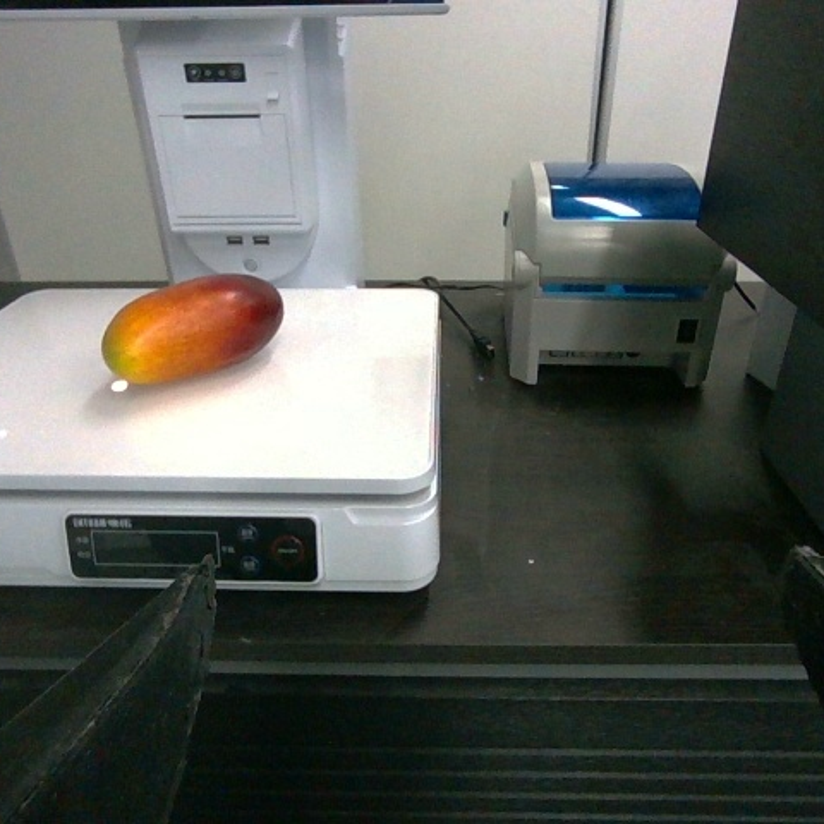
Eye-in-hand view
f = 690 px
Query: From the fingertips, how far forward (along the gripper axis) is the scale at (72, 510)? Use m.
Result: Looks like 0.202 metres.
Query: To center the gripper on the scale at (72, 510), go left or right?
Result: Left, I think.
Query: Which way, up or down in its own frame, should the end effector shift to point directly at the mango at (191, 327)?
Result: To aim directly at the mango at (191, 327), the end effector must shift, in its own frame, down.
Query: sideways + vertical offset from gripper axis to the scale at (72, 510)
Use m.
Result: The sideways and vertical offset from the gripper's axis to the scale at (72, 510) is 0.192 metres left and 0.142 metres down.
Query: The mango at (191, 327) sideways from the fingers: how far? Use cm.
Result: 15.3 centimetres left to line up with the mango at (191, 327).
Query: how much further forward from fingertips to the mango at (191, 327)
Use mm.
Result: About 303 millimetres along the axis.
